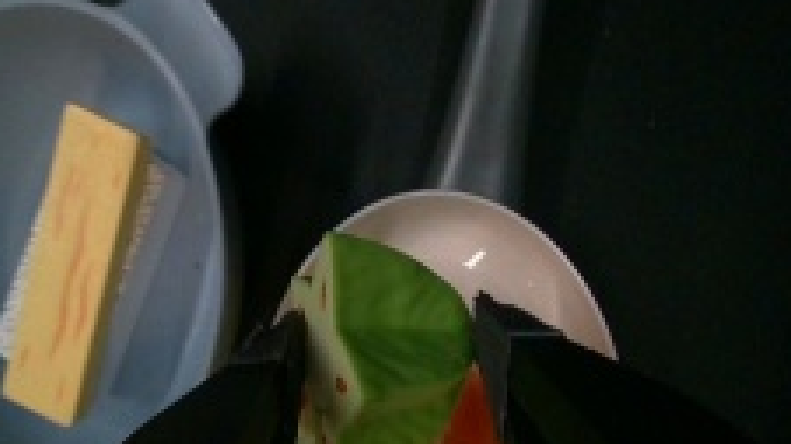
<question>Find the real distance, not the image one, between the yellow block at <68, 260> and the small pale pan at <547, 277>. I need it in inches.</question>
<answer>5.8 in.</answer>
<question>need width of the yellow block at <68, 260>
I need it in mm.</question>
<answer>27 mm.</answer>
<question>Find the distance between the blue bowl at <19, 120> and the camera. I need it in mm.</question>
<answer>183 mm.</answer>
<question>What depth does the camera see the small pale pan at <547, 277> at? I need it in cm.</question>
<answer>17.4 cm.</answer>
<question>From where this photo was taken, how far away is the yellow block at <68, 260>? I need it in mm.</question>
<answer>163 mm.</answer>
